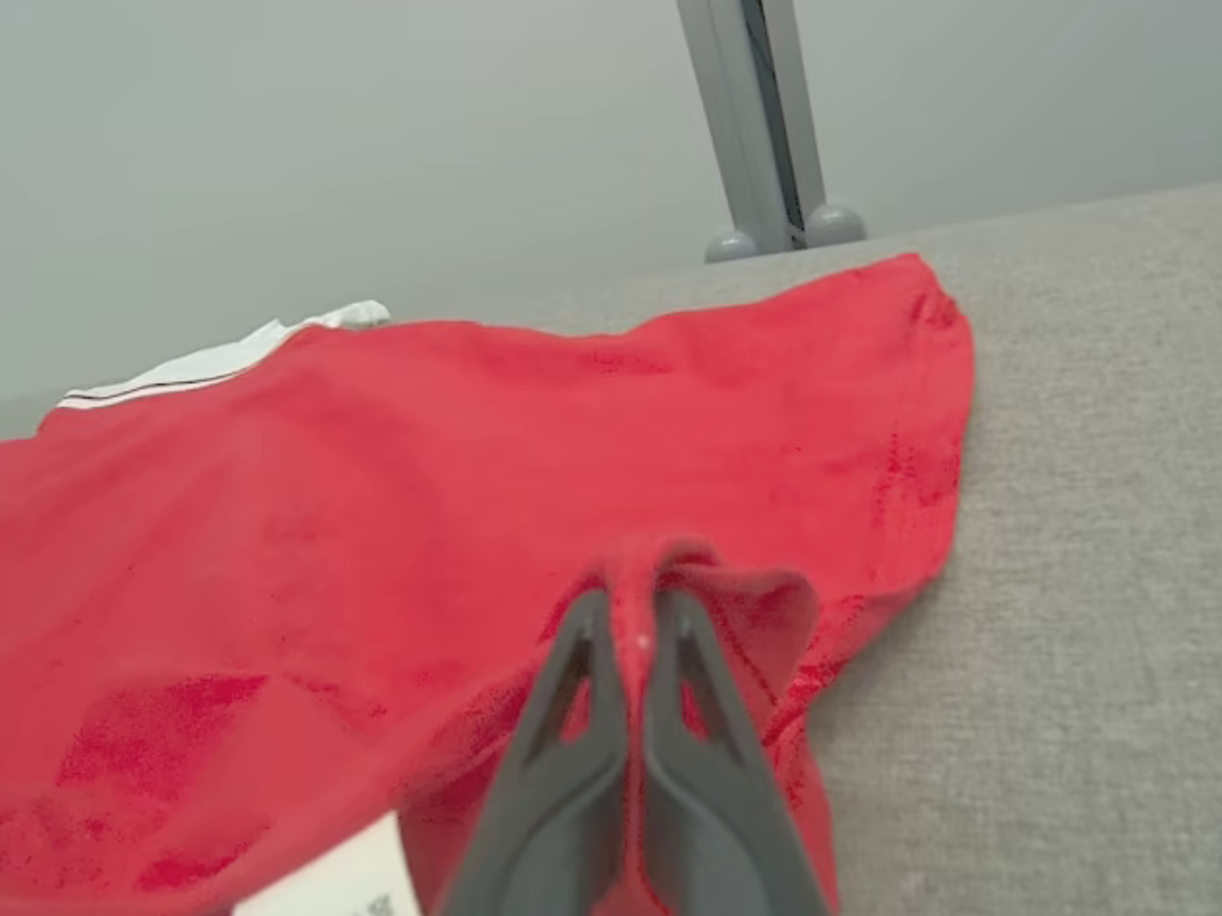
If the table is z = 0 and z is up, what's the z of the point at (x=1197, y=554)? 0.0 cm
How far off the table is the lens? 15.9 cm
